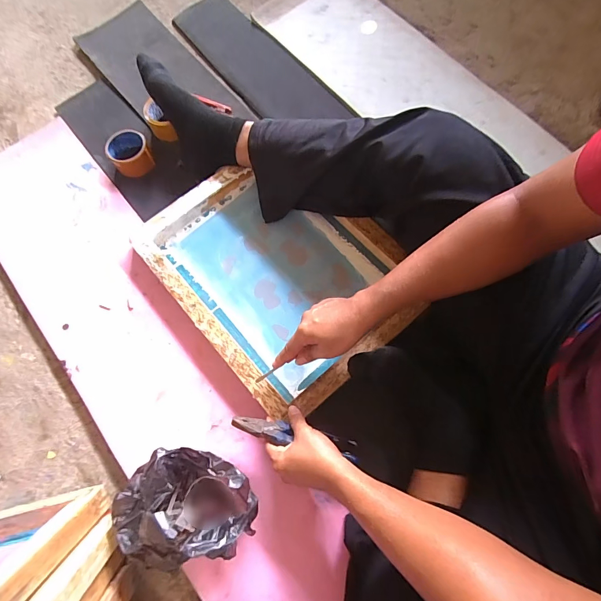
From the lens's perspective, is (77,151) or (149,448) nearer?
(149,448)

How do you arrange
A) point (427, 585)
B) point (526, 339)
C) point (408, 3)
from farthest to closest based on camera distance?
point (408, 3) > point (526, 339) > point (427, 585)

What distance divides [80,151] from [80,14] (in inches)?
16.60

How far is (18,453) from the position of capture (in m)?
0.597

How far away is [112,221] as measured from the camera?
70.7 centimetres

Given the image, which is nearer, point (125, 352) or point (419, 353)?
point (419, 353)

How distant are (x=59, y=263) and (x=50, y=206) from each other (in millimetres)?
141

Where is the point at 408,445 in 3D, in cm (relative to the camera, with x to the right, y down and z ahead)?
(16.0, 21.5, 52.2)

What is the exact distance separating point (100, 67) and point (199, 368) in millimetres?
761

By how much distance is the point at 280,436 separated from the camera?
52.1 centimetres

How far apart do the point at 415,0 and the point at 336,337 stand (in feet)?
3.029

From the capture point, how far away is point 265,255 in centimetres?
67.2

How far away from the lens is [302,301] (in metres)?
0.651

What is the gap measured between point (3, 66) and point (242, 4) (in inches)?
23.74

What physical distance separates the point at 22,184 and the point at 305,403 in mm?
747

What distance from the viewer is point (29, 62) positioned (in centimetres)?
86.2

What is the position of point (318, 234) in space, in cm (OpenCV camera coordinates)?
(3.6, -12.8, 68.7)

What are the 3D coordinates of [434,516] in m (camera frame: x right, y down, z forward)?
(0.144, 0.232, 0.376)

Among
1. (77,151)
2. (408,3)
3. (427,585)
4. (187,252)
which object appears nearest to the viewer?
(427,585)

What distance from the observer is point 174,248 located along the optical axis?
0.691m

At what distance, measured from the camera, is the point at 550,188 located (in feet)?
1.187

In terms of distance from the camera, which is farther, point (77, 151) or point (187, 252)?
point (77, 151)

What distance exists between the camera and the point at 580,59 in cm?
78.7
